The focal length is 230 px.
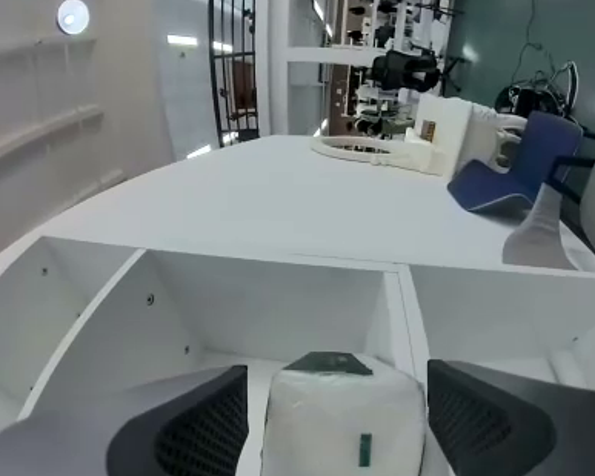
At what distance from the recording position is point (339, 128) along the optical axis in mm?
6558

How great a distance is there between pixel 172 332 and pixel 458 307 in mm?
416

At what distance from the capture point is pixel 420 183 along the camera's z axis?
3.646ft

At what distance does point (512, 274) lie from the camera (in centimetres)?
21.1

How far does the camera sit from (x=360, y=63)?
9.544 feet

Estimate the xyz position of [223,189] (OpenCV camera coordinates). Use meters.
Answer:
(-0.331, -0.216, 1.039)

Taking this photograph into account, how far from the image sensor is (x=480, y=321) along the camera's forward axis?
270 millimetres

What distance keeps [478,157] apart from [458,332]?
1203 mm

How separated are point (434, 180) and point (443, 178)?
101 millimetres

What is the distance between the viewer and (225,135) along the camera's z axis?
14.273 ft

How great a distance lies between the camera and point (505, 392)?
0.04 m

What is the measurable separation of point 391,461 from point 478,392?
46mm

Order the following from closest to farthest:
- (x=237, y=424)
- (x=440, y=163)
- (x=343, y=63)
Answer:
(x=237, y=424)
(x=440, y=163)
(x=343, y=63)

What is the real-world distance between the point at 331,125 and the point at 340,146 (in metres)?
5.48

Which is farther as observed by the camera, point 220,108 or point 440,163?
point 220,108

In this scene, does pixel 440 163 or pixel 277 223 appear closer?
pixel 277 223

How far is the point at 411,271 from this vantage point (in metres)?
0.24

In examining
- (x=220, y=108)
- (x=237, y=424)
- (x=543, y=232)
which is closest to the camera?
(x=237, y=424)

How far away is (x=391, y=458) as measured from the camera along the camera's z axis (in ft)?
0.20

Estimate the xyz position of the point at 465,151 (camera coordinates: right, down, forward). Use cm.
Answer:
(88.4, -49.5, 102.1)

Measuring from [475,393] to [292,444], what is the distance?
0.07 metres

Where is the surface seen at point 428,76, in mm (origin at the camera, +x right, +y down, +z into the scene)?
(1532, -2085, 2302)

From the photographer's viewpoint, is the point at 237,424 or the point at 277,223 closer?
the point at 237,424
